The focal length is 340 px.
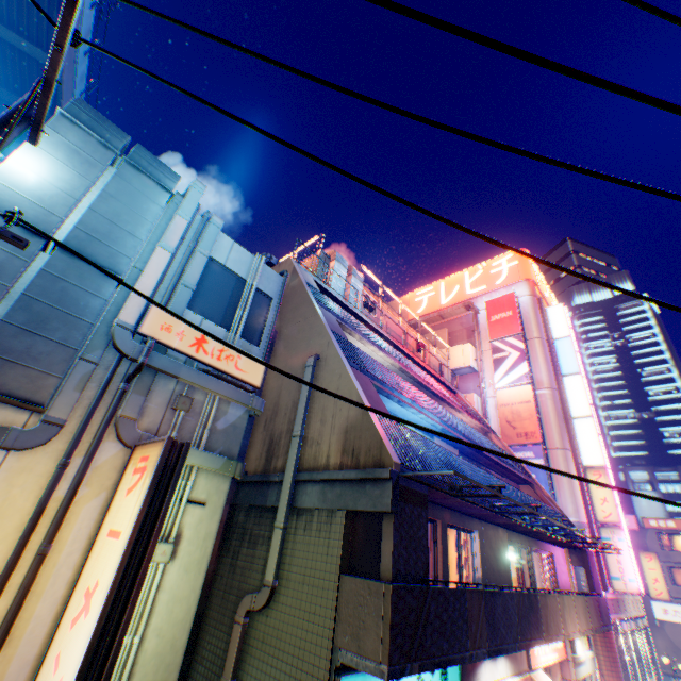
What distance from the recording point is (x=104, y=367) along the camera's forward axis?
6.09 m

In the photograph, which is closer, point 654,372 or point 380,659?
point 380,659

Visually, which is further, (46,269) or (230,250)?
(230,250)

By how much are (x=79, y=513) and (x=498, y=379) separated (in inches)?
1104

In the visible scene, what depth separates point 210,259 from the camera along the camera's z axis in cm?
845

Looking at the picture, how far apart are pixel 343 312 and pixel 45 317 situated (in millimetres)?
10930

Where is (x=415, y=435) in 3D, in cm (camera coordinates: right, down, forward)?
(208, 264, 945)

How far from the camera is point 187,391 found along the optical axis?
709cm

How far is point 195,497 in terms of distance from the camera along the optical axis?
6.63 metres

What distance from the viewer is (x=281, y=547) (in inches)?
297

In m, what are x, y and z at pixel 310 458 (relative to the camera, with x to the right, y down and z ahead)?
(-0.76, 2.94, 8.50)

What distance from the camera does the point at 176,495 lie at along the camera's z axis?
20.7ft

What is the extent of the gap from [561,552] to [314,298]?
59.6 ft

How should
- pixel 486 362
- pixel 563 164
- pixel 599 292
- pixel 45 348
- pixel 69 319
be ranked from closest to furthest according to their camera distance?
pixel 563 164 → pixel 45 348 → pixel 69 319 → pixel 486 362 → pixel 599 292

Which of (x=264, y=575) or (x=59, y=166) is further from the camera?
(x=264, y=575)

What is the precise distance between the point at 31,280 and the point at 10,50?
815 inches

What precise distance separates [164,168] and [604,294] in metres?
94.5

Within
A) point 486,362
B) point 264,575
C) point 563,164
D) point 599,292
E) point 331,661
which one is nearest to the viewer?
point 563,164

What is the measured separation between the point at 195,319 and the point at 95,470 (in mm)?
3407

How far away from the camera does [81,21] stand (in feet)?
53.6

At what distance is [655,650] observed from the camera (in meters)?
32.4

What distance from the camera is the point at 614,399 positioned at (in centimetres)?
6681

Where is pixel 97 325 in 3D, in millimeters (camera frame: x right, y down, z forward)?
(-4418, -280, 6188)
